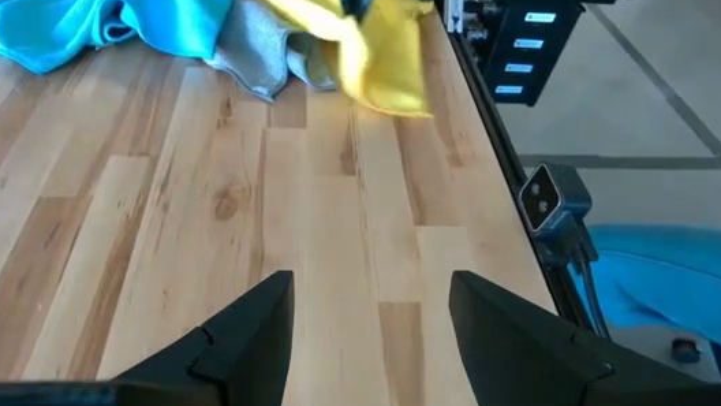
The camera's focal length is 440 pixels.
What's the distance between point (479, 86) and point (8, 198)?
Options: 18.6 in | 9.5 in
18.6 in
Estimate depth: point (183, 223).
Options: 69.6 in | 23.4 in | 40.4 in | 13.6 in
13.6 in
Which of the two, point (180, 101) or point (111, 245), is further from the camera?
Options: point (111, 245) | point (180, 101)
point (180, 101)
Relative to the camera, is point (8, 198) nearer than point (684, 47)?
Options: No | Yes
Yes
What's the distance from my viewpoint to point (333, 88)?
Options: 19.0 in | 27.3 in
19.0 in
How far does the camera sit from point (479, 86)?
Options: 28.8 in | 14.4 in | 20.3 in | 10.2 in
20.3 in
